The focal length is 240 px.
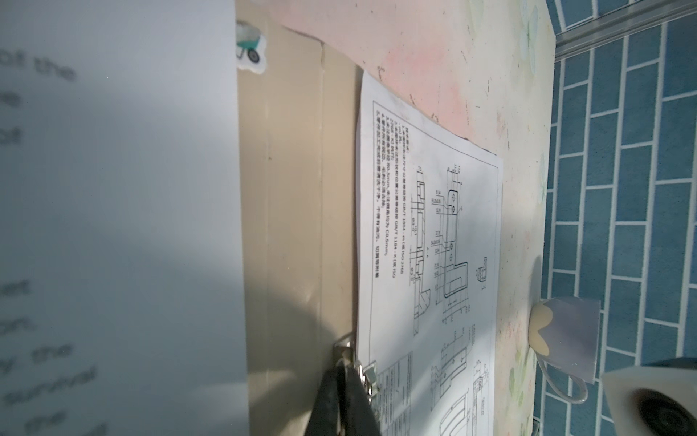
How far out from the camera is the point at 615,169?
1.459 feet

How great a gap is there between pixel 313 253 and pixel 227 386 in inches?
1.85

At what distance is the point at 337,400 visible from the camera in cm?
8.3

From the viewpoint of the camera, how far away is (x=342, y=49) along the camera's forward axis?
97 mm

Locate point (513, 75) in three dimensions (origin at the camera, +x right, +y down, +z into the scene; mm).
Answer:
(197, -170, 275)

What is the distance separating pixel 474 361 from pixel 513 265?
0.508 feet

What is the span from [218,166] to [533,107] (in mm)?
458

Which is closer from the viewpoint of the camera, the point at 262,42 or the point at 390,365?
the point at 262,42

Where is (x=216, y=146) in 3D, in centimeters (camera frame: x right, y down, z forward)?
(-3.4, -2.3, 6.7)

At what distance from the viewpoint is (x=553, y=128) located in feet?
1.65

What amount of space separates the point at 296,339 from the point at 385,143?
0.291ft

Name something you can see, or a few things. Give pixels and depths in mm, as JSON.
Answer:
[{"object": "wheelbarrow sticker", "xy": [251, 45], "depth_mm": 72}, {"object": "lilac mug", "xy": [565, 331], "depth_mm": 376}, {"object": "folder", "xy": [294, 189], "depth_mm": 85}]

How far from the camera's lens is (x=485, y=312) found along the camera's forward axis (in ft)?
0.79

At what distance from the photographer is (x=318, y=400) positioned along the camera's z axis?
0.249 ft

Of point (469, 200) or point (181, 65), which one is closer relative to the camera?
point (181, 65)

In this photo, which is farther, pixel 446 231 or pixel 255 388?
pixel 446 231

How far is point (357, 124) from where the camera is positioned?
104 millimetres

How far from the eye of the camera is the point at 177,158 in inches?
2.43
